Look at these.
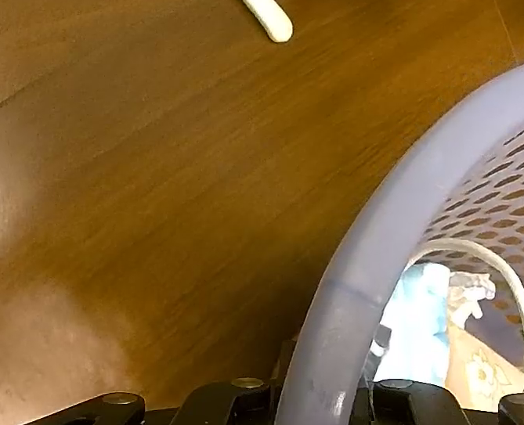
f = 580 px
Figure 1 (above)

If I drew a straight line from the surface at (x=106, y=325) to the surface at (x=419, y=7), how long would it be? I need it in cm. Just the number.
27.5
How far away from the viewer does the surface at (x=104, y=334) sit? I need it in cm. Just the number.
24.2
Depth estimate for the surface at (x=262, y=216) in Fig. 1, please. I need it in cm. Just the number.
29.0
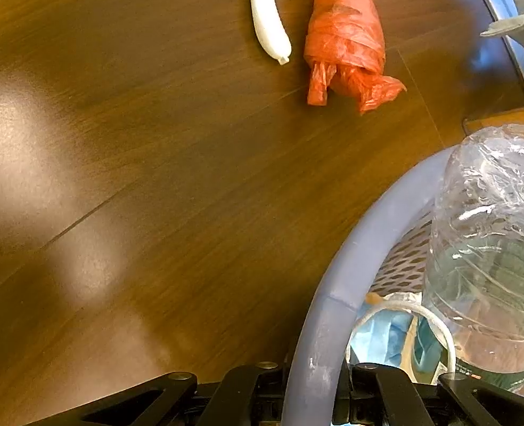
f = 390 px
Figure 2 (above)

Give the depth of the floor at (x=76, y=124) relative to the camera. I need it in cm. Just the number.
22.7
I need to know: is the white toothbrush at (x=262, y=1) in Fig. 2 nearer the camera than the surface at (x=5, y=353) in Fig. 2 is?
No.
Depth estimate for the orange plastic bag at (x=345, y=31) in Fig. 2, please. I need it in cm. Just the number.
29.4
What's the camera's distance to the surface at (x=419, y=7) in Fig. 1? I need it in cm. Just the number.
36.1
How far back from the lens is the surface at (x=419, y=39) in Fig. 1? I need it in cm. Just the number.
35.9
